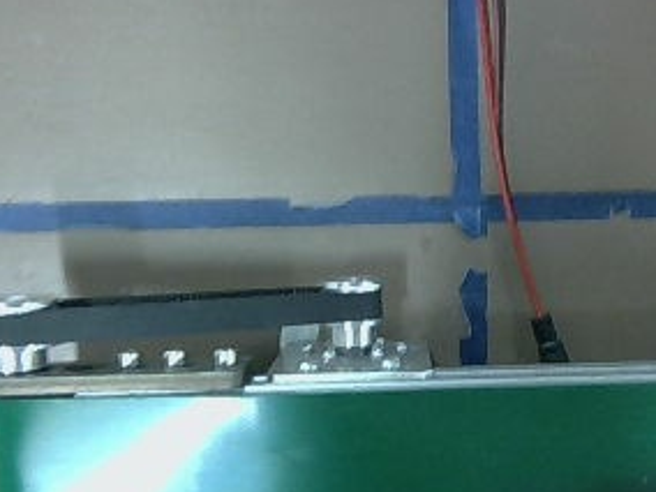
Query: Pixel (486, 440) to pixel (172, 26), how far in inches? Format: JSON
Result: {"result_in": 7.0}
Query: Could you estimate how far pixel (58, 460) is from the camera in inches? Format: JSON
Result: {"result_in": 12.4}
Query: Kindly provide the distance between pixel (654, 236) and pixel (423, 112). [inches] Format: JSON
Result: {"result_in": 3.6}
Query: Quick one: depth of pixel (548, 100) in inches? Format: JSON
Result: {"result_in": 14.6}
